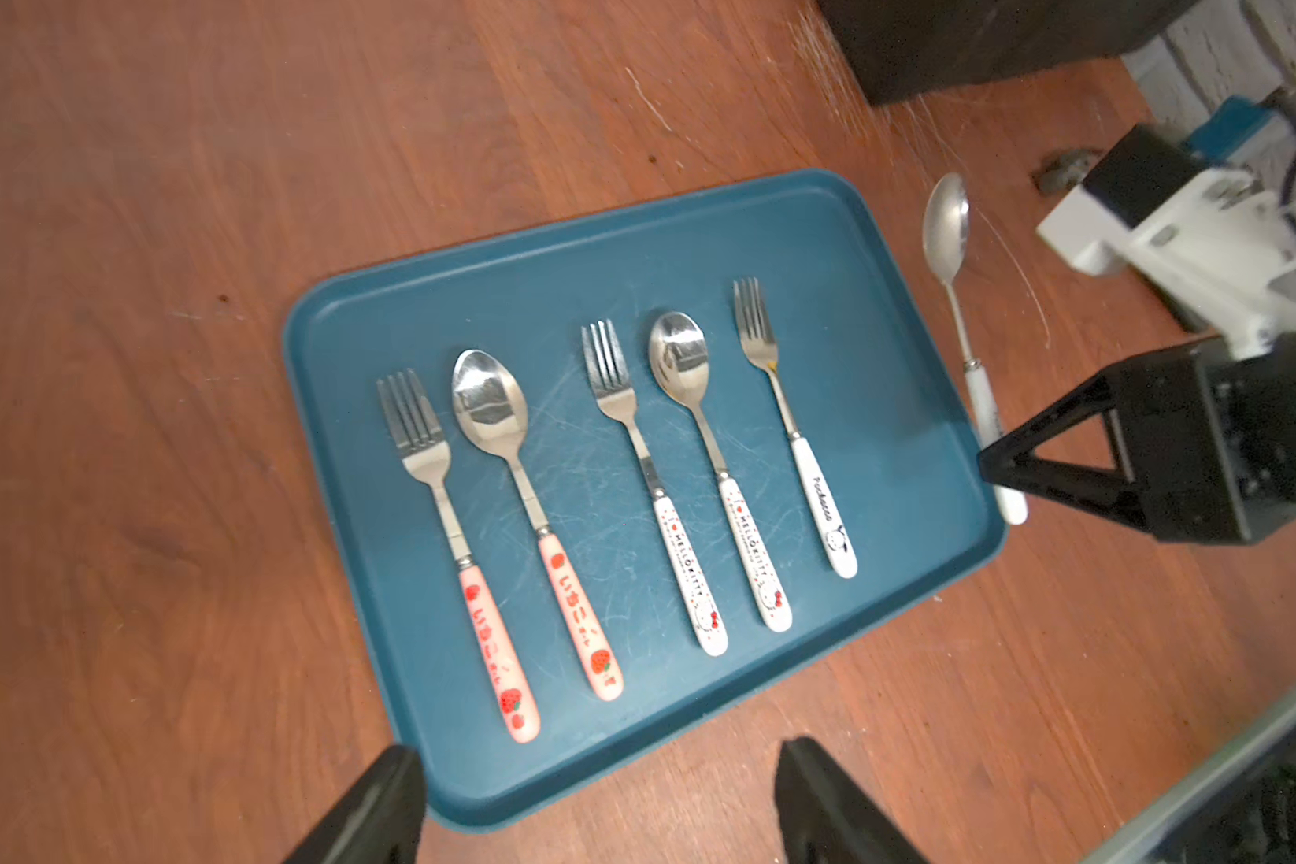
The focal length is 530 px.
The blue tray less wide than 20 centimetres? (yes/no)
No
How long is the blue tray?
About 38.3 centimetres
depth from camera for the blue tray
About 30.7 centimetres
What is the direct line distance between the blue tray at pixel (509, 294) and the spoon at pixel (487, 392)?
About 6.6 centimetres
